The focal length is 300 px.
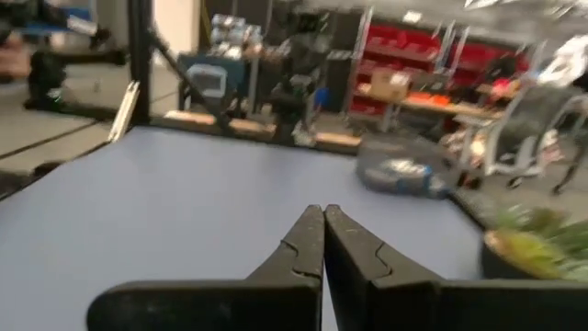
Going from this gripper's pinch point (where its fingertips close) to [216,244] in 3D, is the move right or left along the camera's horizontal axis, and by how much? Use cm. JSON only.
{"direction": "left", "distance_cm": 11.1}

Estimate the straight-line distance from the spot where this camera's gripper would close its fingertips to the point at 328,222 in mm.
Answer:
19

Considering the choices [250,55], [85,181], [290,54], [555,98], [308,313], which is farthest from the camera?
[250,55]

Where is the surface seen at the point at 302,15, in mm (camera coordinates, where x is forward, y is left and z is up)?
(563, -13, 290)

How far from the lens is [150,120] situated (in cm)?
73.1

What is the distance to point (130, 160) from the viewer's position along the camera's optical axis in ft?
1.796

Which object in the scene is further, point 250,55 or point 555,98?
point 250,55

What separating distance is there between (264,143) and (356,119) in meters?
3.282

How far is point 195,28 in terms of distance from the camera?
3.946m

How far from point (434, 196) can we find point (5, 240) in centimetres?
65.9

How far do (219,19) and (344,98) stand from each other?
204.9cm

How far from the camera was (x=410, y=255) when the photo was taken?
0.417 meters

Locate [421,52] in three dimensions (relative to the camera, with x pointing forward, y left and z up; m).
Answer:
(4.076, -1.731, 1.581)

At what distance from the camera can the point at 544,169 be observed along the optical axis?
2.172 metres

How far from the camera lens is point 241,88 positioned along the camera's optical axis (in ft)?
8.964

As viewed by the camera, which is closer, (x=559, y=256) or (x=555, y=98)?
(x=559, y=256)

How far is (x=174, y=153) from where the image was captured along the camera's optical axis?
61.4 centimetres

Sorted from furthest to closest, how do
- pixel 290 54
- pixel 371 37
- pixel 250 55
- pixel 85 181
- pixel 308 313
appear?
1. pixel 371 37
2. pixel 250 55
3. pixel 290 54
4. pixel 85 181
5. pixel 308 313

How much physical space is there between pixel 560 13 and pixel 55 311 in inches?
236.06

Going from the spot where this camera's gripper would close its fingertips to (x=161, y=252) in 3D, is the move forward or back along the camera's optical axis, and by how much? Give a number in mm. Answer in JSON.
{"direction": "forward", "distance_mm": 234}

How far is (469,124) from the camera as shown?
2.312 m

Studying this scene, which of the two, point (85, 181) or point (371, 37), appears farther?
point (371, 37)

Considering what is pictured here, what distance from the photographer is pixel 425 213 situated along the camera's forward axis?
0.541m

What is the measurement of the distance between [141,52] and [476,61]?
4650mm

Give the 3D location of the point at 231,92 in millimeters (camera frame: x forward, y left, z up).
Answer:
(2718, 595, 687)

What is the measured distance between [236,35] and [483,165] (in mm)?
2265

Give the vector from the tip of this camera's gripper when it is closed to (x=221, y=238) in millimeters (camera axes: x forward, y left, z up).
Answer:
(275, 107, -74)
